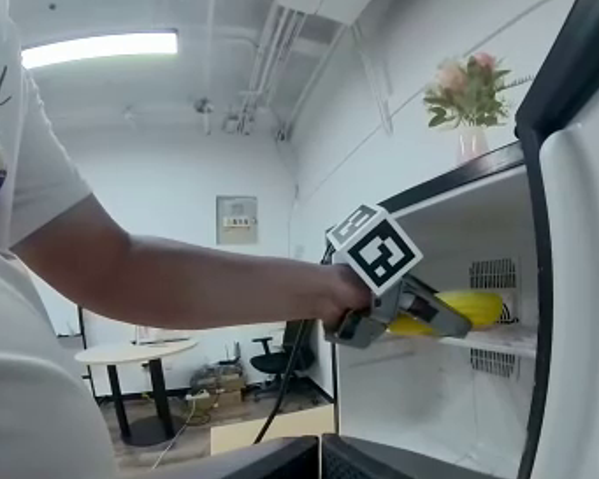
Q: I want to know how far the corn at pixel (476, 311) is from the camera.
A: 27.8 centimetres.
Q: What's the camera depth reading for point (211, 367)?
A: 247.1 centimetres.
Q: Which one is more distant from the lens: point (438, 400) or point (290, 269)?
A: Point (438, 400).
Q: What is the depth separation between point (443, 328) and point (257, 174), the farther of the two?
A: 287.1 centimetres.
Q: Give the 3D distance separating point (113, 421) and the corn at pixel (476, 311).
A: 292.8 centimetres.
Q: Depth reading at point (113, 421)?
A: 181.2 centimetres.
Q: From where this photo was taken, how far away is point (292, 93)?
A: 268.5 centimetres.
